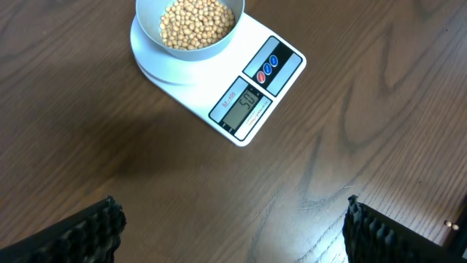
To line the gripper up with the blue button at (266, 68), it should move 42 mm to the right and 10 mm up.
To line the gripper up with the bowl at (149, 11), it should move 98 mm to the left and 78 mm up.
The depth of the scale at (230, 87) is 304 mm.
The side offset from the fingertips to the scale works out to 5 mm to the left.
